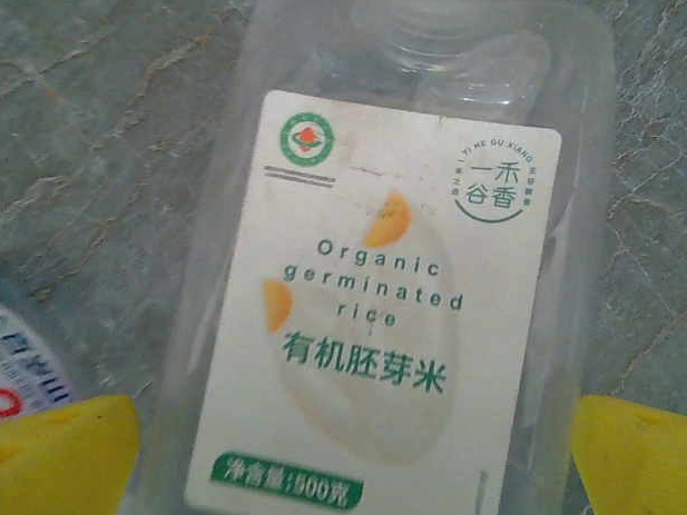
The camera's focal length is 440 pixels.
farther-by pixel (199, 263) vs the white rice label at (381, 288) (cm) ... 6.1
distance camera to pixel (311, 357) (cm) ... 8.7
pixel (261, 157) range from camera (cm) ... 9.0
